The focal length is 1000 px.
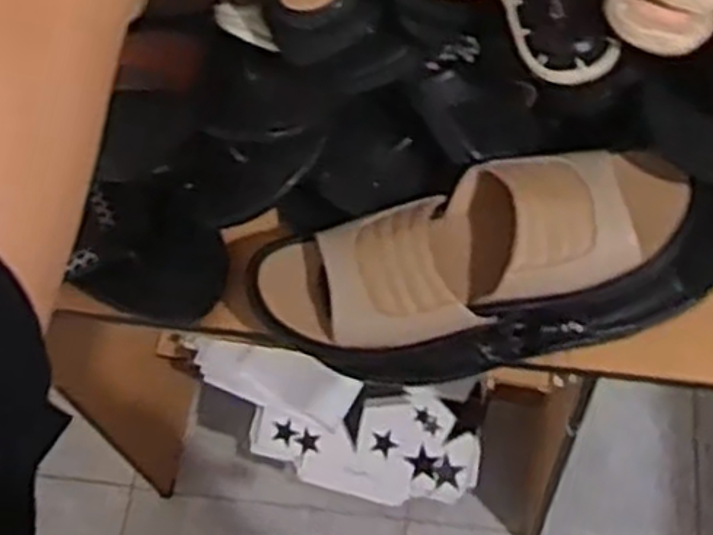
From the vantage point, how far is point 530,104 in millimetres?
763

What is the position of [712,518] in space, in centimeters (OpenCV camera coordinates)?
(48.2, 34.0, 135.9)

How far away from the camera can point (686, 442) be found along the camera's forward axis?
1413 millimetres

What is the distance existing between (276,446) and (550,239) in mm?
649

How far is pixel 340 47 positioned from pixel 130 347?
680 mm

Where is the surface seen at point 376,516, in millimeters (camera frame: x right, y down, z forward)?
(28, 348, 1396)

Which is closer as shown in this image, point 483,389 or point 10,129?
point 10,129

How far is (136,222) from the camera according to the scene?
0.767 m

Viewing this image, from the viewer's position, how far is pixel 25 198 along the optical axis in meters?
0.261

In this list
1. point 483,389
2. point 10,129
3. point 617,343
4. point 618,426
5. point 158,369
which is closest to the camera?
point 10,129

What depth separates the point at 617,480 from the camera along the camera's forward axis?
146.6 centimetres

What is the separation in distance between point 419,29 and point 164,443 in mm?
825

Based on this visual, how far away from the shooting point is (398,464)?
3.926 ft

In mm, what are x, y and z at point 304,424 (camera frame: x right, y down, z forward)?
(-64, 191, 1213)

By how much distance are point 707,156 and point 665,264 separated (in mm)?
100

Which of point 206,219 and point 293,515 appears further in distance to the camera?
point 293,515

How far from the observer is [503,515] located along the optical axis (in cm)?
135.9

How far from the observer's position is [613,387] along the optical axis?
150.1 cm

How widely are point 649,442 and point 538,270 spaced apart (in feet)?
2.863

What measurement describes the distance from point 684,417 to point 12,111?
131.6 cm

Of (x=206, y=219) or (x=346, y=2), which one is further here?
(x=206, y=219)

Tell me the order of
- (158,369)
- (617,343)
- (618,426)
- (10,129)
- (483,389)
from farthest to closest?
(618,426) → (158,369) → (483,389) → (617,343) → (10,129)

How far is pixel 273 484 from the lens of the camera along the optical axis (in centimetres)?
143.2
